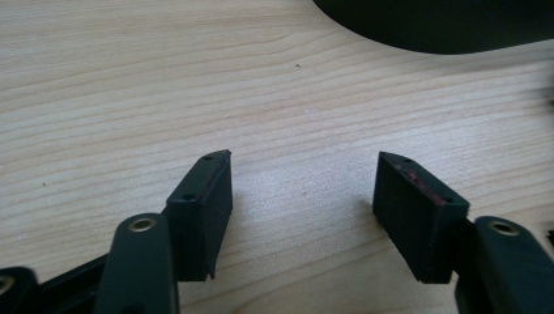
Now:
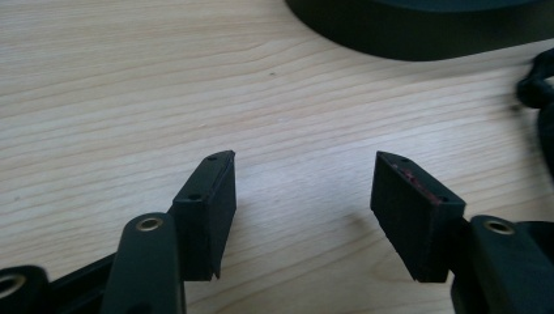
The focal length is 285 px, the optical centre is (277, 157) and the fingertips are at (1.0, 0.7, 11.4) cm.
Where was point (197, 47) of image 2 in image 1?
[222, 39]
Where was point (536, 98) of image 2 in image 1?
out of view
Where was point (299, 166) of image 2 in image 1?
[327, 158]
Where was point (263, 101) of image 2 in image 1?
[288, 92]
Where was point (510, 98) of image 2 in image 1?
[549, 93]
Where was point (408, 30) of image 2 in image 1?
[440, 21]
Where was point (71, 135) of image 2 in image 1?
[96, 123]
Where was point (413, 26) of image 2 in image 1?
[445, 17]
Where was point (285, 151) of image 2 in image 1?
[312, 142]
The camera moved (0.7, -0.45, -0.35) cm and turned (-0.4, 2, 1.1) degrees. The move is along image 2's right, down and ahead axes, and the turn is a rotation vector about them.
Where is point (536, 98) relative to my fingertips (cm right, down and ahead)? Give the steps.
In image 1: out of view, so can't triangulate
Depth by eye ≈ 13.1 cm
Right of the camera ≈ 12.1 cm
Down from the camera ≈ -2.7 cm
Offset = (right, down, depth) − fingertips = (12.1, -2.7, 13.1) − (1.0, 0.7, 11.4) = (11.1, -3.4, 1.7) cm
Between the fingers? no
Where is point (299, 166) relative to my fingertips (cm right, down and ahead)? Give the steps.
In image 1: (327, 158)
Lens distortion: small
Without the rotation = (327, 158) rotated by (0.4, -2, -1.1) degrees = (317, 155)
Parallax in x = 317 − 299 = 18 px
Pixels from centre = 317 − 277 = 40 px
Depth = (focal length × move right − pixels from centre × move ahead) ÷ parallax = (285 × 0.7 − 40 × (-0.35)) ÷ 18 = (199.5 − (-14)) ÷ 18 = 213.5 ÷ 18 = 11.9 cm
Right of the camera = (x − centre x) × depth ÷ focal length = (299 − 277) × 11.9 ÷ 285 = 0.9 cm
Down from the camera = (y − centre y) × depth ÷ focal length = (166 − 157) × 11.9 ÷ 285 = 0.4 cm
Offset = (right, down, depth) − fingertips = (0.9, 0.4, 11.9) − (1.0, 0.7, 11.4) = (-0.1, -0.3, 0.5) cm
Between the fingers? maybe
